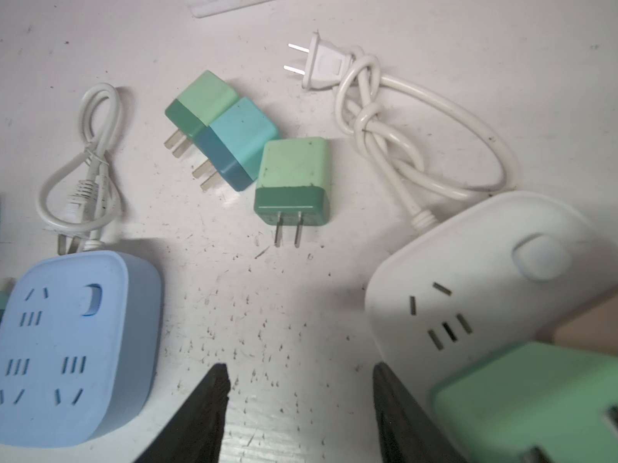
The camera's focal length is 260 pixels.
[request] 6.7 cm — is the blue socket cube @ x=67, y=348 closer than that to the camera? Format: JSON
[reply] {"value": false}
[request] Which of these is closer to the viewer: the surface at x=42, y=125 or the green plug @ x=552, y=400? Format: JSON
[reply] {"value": "green plug @ x=552, y=400"}
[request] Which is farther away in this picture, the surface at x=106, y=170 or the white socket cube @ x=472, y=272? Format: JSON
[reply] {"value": "surface at x=106, y=170"}
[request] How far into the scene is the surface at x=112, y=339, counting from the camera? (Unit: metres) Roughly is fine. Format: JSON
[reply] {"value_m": 0.14}
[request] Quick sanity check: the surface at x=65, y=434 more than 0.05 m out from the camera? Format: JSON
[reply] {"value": true}
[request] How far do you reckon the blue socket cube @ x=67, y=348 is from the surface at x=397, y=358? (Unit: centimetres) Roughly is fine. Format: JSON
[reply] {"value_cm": 18}
